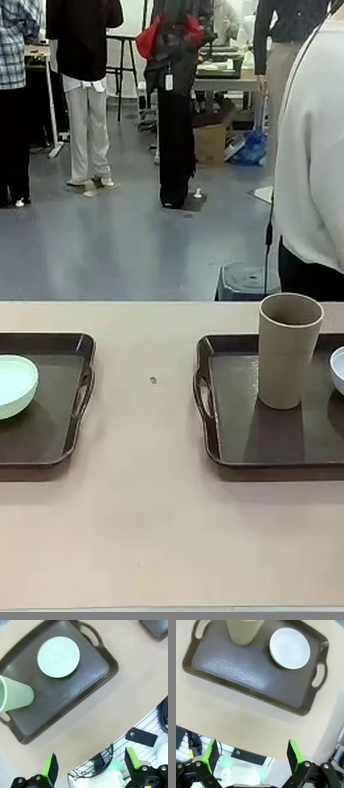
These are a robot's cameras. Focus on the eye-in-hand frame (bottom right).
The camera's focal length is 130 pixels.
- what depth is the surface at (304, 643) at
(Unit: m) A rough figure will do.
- 0.31m.
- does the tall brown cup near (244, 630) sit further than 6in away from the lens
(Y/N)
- Y.
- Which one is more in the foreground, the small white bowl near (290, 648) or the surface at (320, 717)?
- The small white bowl near (290, 648).
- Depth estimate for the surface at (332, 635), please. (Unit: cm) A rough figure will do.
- 39cm.
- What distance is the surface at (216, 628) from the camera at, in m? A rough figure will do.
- 0.31m.
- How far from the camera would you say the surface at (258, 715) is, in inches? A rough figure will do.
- 14in.
